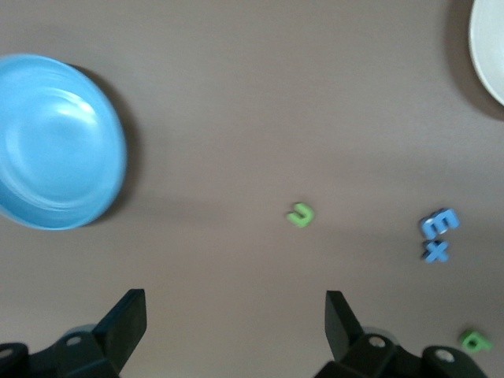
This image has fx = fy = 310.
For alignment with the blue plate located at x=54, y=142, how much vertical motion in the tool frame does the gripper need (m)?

0.104m up

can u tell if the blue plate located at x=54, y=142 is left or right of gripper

Left

